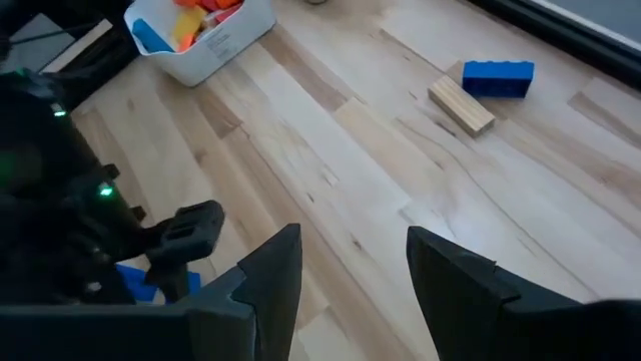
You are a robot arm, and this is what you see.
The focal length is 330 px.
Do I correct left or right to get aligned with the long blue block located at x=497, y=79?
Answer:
I'm going with right.
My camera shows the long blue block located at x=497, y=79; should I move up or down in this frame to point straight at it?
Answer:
In the picture, up.
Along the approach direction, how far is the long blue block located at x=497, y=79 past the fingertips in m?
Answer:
Around 0.243 m to go.
